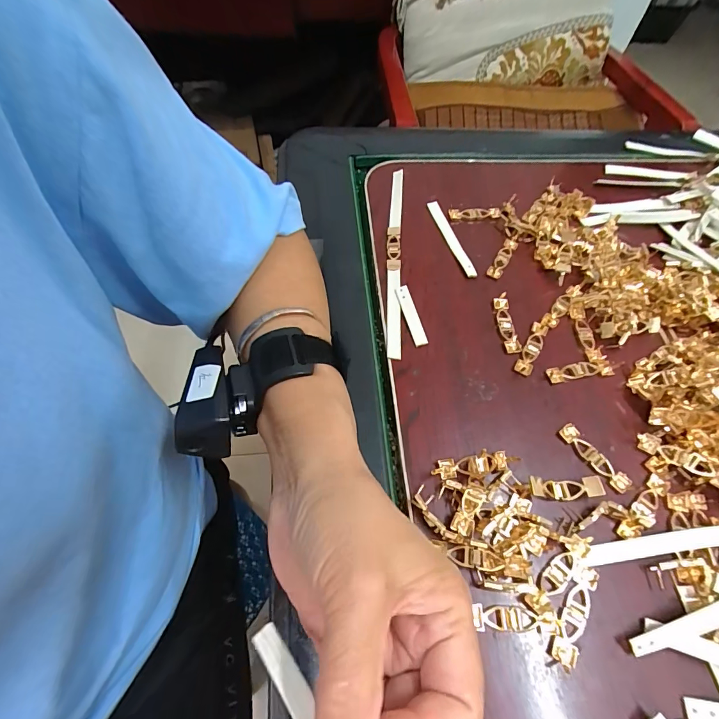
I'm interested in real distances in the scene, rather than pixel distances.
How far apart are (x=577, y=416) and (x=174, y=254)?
0.907 ft

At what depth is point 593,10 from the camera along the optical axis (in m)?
0.835

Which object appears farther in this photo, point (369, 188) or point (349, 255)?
point (369, 188)

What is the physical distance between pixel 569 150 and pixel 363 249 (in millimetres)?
290

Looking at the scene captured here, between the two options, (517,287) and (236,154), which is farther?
(517,287)

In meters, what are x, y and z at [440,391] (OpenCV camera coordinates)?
(0.058, 0.023, 0.280)

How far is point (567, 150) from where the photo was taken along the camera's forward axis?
0.441 metres

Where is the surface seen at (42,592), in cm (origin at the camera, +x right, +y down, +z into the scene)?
(-15.5, 11.4, 19.1)

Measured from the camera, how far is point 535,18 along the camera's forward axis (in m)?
0.859

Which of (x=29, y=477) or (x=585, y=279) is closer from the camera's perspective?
(x=29, y=477)

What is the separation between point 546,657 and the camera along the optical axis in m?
0.204

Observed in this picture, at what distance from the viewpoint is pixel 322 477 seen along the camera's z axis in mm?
175

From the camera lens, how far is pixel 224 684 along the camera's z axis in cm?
31.1

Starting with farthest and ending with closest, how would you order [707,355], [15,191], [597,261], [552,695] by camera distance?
[597,261]
[707,355]
[552,695]
[15,191]

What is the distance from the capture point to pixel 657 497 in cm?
24.5

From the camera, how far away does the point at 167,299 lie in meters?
0.239

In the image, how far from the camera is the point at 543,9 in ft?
2.786

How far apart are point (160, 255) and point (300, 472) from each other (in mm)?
134

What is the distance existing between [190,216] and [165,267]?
0.106 feet

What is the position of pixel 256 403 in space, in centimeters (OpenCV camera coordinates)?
(-6.0, 2.5, 22.5)

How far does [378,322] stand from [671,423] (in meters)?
0.211

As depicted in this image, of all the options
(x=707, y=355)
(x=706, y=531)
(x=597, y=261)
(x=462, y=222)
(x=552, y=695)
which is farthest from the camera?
(x=462, y=222)

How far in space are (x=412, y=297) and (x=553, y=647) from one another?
0.780 feet
